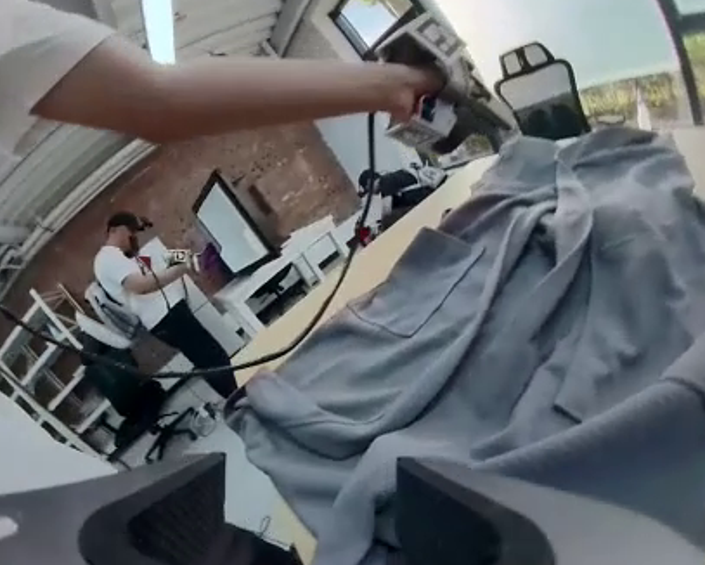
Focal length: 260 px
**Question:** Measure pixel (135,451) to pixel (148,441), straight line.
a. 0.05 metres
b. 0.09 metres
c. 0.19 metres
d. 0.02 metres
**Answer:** c

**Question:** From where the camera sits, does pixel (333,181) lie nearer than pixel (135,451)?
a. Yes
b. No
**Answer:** b

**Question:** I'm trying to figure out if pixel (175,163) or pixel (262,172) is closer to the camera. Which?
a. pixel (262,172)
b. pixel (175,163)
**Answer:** b

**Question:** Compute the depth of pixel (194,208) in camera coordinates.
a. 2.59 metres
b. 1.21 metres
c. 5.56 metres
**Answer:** b

